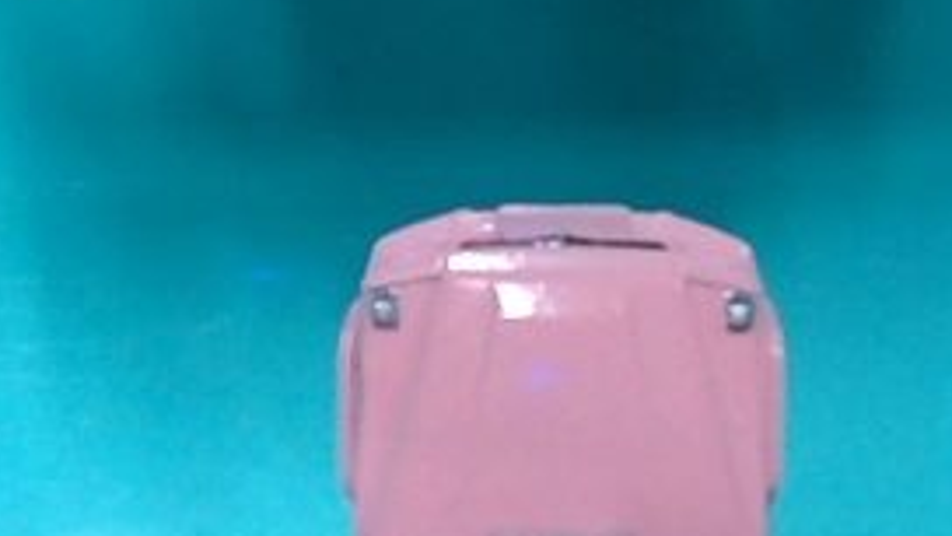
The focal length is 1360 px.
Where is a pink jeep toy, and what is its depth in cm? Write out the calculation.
Location: (561, 373)
Opposite edges: (344, 476), (778, 468)
Span in pixels = sqrt((778 - 344)^2 + (476 - 468)^2) = 434 px
True span: about 5.1 cm
Distance from the camera = focal length * true span / span in pixels = 1360 * 5.1 / 434 = 16.0 cm
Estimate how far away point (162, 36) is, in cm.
20.1
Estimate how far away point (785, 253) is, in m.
0.230
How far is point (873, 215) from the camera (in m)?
0.233
